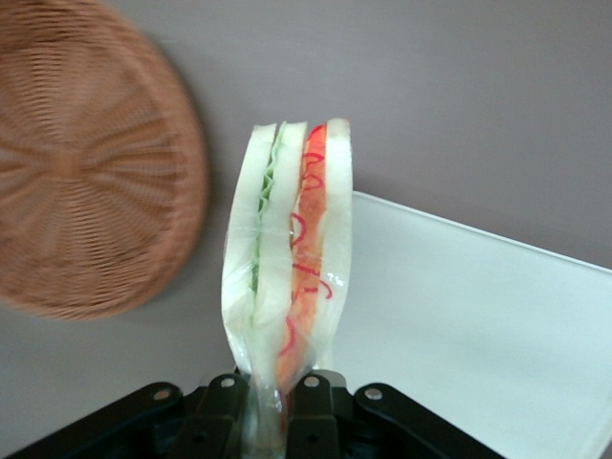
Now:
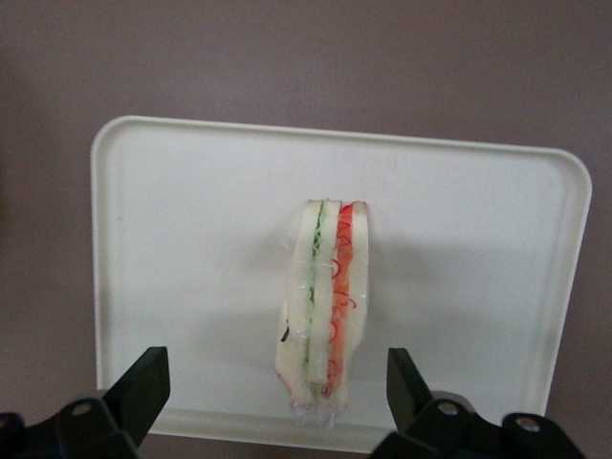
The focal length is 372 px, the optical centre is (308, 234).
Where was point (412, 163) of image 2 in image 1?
[552, 272]
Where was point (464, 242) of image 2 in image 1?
[571, 336]
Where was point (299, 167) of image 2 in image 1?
[467, 256]
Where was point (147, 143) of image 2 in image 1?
[356, 212]
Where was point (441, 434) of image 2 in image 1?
on the gripper
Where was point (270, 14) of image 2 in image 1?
[482, 140]
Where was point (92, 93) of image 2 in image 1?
hidden
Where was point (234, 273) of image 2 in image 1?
[392, 319]
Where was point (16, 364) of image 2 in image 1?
[200, 345]
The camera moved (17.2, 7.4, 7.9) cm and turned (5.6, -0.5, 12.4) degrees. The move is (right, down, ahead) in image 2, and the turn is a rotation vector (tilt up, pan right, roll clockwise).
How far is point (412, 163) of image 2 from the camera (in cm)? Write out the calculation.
Match in image 1: (552, 272)
Lens distortion: small
Without the rotation = (552, 272) rotated by (-5.6, 0.5, -12.4) degrees = (565, 254)
Shift in x = 565 − 412 = 153 px
Pixels from centre = 565 − 308 = 257 px
Depth = (focal length × move right − pixels from centre × move ahead) / shift = (372 × 17.2 − 257 × 7.9) / 153 = (6398.4 − 2030.3) / 153 = 4368.1 / 153 = 28.5 cm
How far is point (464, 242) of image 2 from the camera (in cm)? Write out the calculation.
Match in image 1: (571, 336)
Lens distortion: small
Without the rotation = (571, 336) rotated by (-5.6, 0.5, -12.4) degrees = (603, 315)
Shift in x = 603 − 464 = 139 px
Pixels from centre = 603 − 308 = 295 px
Depth = (focal length × move right − pixels from centre × move ahead) / shift = (372 × 17.2 − 295 × 7.9) / 139 = (6398.4 − 2330.5) / 139 = 4067.9 / 139 = 29.3 cm
